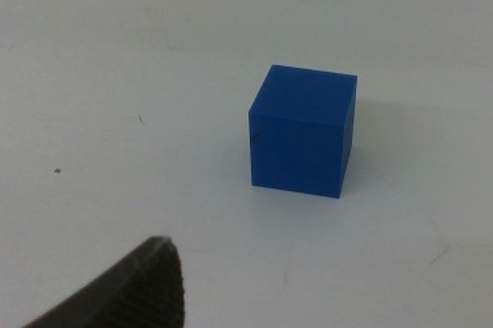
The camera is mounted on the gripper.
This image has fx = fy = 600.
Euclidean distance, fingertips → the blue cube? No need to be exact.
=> 19 centimetres.
